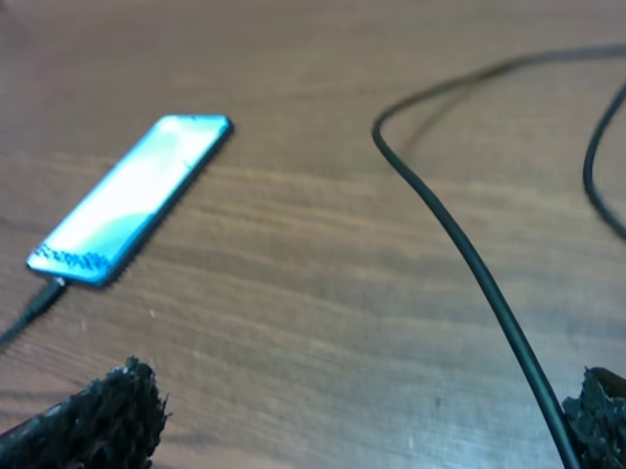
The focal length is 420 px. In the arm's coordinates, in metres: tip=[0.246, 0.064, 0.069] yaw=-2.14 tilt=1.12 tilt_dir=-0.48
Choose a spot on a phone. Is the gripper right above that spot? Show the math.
Phone: at (85, 252)
Going straight down, the gripper lands at: (418, 463)
Offset right in the picture ≈ -0.203 m
Offset up in the picture ≈ 0.124 m
Picture right, in the arm's axes = (cos(yaw), sin(yaw)) = (cos(-2.14), sin(-2.14)) = (-0.539, -0.842)
Picture up, in the arm's axes = (-sin(yaw), cos(yaw)) = (0.842, -0.539)
Move = offset right · picture right + offset up · picture up = -0.203 · (-0.539, -0.842) + 0.124 · (0.842, -0.539) = (0.214, 0.104) m
New position = tip + move = (0.246, 0.064) + (0.214, 0.104) = (0.460, 0.168) m
Length of the move = √(0.214² + 0.104²) = 0.238 m
Lined up (within 0.02 m)? 0.238 ≥ 0.02, so no
